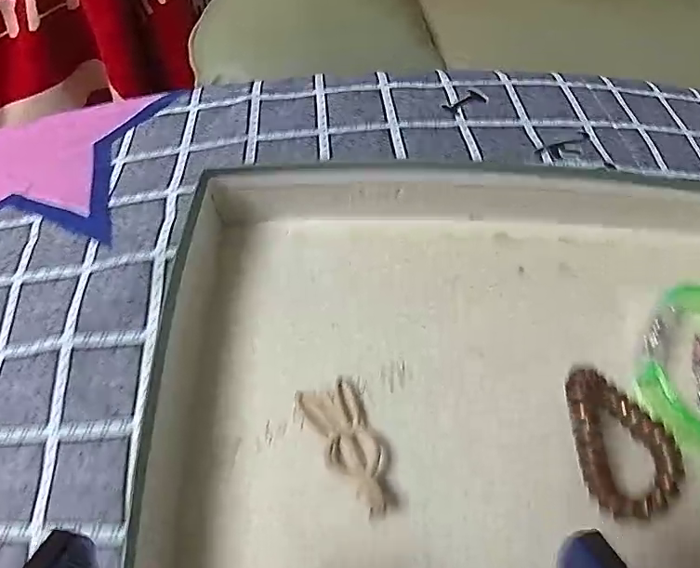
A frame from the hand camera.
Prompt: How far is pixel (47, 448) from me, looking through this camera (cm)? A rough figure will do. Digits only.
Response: 20

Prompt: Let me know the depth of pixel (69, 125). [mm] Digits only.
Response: 341

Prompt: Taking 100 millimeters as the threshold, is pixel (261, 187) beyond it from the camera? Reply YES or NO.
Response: YES

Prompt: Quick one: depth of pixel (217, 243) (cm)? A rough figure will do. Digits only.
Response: 25

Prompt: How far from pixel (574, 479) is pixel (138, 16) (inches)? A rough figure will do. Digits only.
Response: 28

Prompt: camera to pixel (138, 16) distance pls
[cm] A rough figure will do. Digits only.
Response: 64

